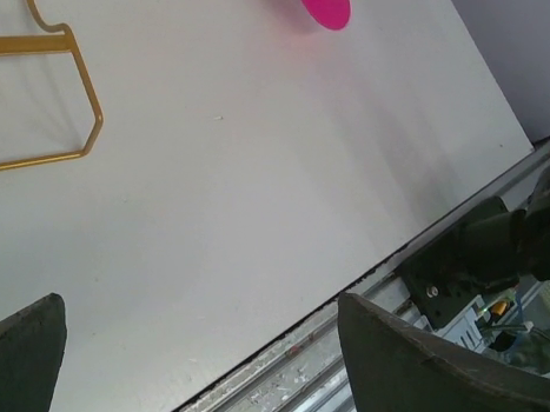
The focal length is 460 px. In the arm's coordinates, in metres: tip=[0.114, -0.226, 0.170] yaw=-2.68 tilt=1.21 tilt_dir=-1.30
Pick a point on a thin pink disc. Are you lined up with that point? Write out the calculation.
Thin pink disc: at (325, 2)
Spot straight below the gripper: (89, 347)
Gap right in the image ≈ 0.182 m
Gap up in the image ≈ 0.305 m
Image right, in the arm's axes = (cos(yaw), sin(yaw)) = (cos(-2.68), sin(-2.68)) = (-0.895, -0.445)
Image up, in the arm's axes = (-sin(yaw), cos(yaw)) = (0.445, -0.895)
Move = gap right · image right + gap up · image up = 0.182 · (-0.895, -0.445) + 0.305 · (0.445, -0.895) = (-0.027, -0.354) m
Target = tip + move = (0.114, -0.226) + (-0.027, -0.354) = (0.087, -0.580) m
Distance to move = √((-0.027)² + (-0.354)²) = 0.355 m
Lined up (within 0.02 m)? 0.355 ≥ 0.02, so no
